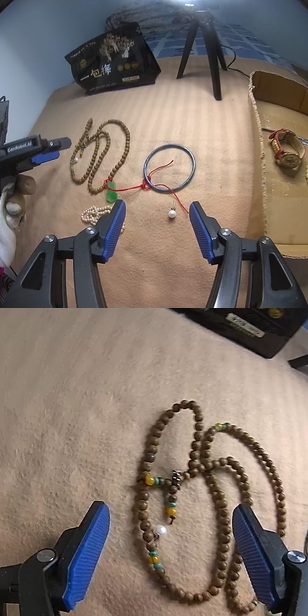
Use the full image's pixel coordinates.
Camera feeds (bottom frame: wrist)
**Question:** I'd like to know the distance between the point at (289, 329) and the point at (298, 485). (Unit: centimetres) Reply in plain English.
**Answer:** Straight-line distance, the point at (289, 329) to the point at (298, 485): 17.4 cm.

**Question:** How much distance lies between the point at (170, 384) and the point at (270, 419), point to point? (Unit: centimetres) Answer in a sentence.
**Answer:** As the crow flies, the point at (170, 384) to the point at (270, 419) is 10.8 cm.

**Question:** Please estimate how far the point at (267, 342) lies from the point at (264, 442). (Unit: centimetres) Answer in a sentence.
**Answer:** From the point at (267, 342) to the point at (264, 442) it is 12.6 cm.

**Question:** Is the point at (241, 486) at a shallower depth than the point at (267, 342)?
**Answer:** Yes

